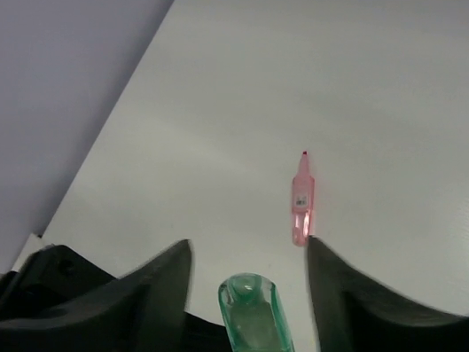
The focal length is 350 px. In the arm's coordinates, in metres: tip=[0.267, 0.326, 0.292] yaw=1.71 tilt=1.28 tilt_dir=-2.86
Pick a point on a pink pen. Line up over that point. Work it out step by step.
Pink pen: at (303, 182)
Going straight down, the gripper lands at: (364, 301)
Offset right in the image ≈ -0.053 m
Offset up in the image ≈ 0.140 m
Image right, in the arm's axes = (cos(yaw), sin(yaw)) = (cos(1.71), sin(1.71)) = (-0.139, 0.990)
Image up, in the arm's axes = (-sin(yaw), cos(yaw)) = (-0.990, -0.139)
Move = offset right * image right + offset up * image up = -0.053 * (-0.139, 0.990) + 0.140 * (-0.990, -0.139) = (-0.131, -0.072) m
Goal = tip + move = (0.267, 0.326) + (-0.131, -0.072) = (0.136, 0.254) m
Distance to move = sqrt((-0.131)^2 + (-0.072)^2) = 0.149 m
Lined up before moving (within 0.02 m)? 0.149 >= 0.02, so no
